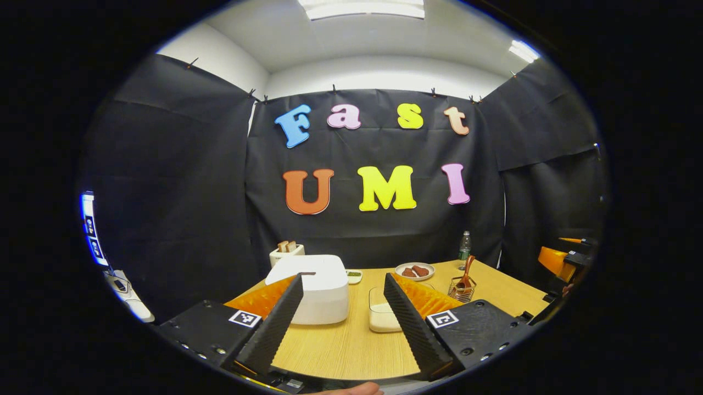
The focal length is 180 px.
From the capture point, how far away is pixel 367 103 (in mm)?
1057

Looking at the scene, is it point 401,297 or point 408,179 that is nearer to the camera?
point 401,297

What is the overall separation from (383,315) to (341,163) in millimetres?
924

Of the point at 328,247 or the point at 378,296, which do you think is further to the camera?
the point at 328,247

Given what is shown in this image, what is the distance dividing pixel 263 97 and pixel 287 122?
0.44 metres

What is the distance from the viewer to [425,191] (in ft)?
3.33

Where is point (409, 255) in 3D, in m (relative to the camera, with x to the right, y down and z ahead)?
(0.351, 0.383, 0.976)

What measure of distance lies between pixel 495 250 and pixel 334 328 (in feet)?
4.12

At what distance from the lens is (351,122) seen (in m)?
1.06

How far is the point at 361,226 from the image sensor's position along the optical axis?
3.318 feet

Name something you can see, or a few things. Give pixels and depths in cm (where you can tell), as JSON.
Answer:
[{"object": "counter", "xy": [351, 346]}, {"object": "rice cooker", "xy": [317, 287], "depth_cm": 35.5}]

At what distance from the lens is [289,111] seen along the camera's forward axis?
1.05 metres

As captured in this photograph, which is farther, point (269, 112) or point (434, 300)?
point (269, 112)

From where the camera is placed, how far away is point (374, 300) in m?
0.53

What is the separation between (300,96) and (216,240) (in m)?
1.23

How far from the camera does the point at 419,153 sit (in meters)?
1.04

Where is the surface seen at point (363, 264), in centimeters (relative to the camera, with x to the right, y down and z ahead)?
(7.0, 44.1, 98.2)

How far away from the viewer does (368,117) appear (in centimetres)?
105.5
